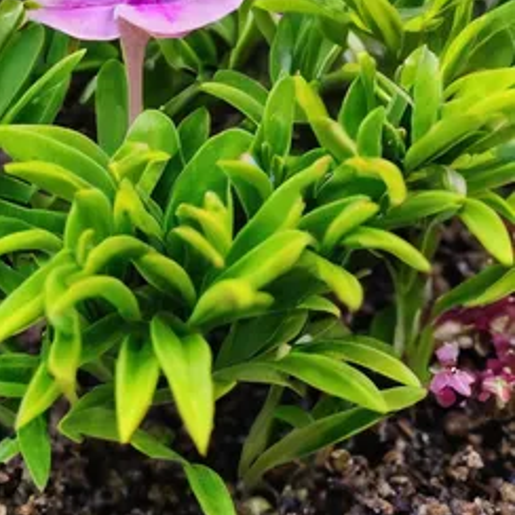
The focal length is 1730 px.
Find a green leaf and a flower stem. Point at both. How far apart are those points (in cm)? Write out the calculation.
Green leaf: at (326, 433), depth ≈ 26.7 cm
Flower stem: at (134, 66), depth ≈ 26.6 cm
Difference across the image ≈ 6.4 cm
Depth difference = 26.7 − 26.6 = 0.1 cm
Straight-line distance = √(difference across the image² + depth difference²) = √(6.4² + 0.1²) = 6.4 cm
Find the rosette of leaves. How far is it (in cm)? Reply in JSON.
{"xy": [169, 290], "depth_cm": 24.6}
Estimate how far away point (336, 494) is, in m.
0.28
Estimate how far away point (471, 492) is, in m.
0.28
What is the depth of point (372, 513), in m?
0.28
